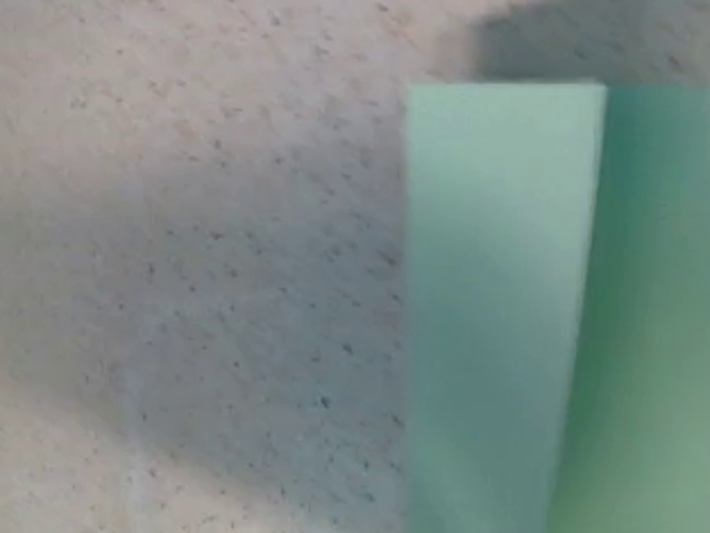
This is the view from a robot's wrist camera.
**depth of the spot at (73, 7)
Answer in inches. Roughly is fine. Reply in plain English.**
The distance between the lens and the spot at (73, 7) is 18 in.

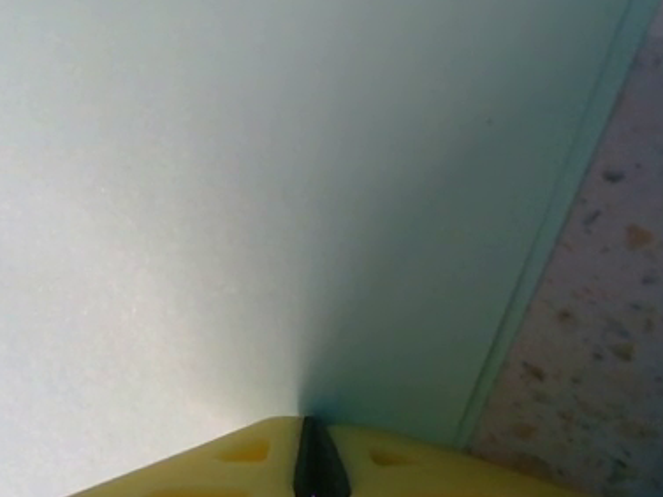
**depth of the spot at (85, 388)
Answer in inches. Roughly is fine. Reply in plain English.**
The distance between the lens and the spot at (85, 388) is 5 in.

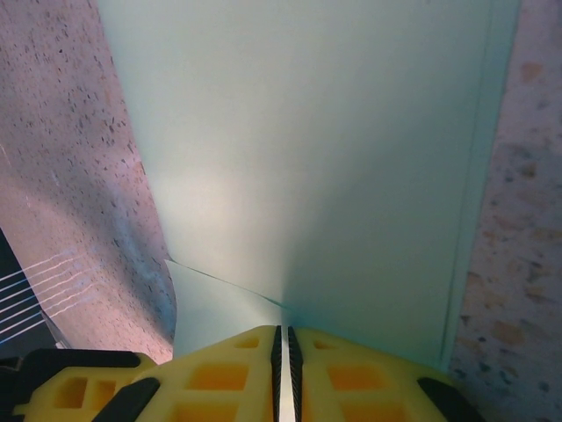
**depth of the spot at (74, 42)
Answer in inches. Roughly is fine. Reply in plain English.**
The distance between the lens and the spot at (74, 42) is 5 in.

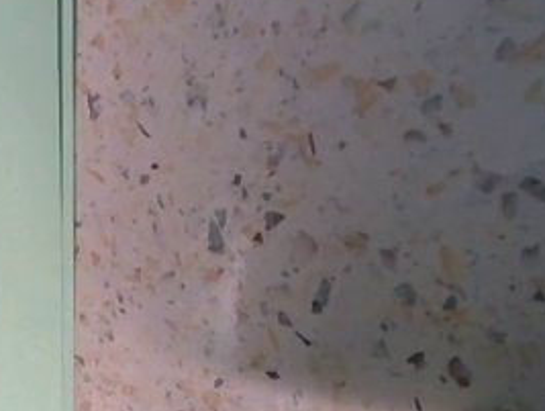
**depth of the spot at (194, 264)
Answer in inches. Roughly is fine. Reply in plain English.**
The distance between the lens and the spot at (194, 264) is 4 in.

